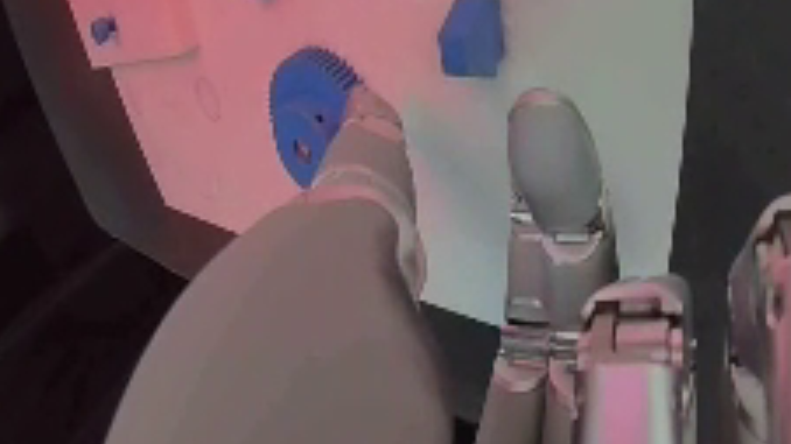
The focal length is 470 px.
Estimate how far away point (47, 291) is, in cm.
83.5
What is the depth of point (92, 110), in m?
0.36
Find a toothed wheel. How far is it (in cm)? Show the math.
Position in the image: (313, 85)
Endpoints: (281, 152), (331, 52)
Size in pixels = sqrt((331 - 281)^2 + (152 - 52)^2) = 112 px
Real size: about 4.3 cm
Depth = focal length * real size / size in pixels = 470 * 4.3 / 112 = 18.0 cm
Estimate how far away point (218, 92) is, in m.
0.23
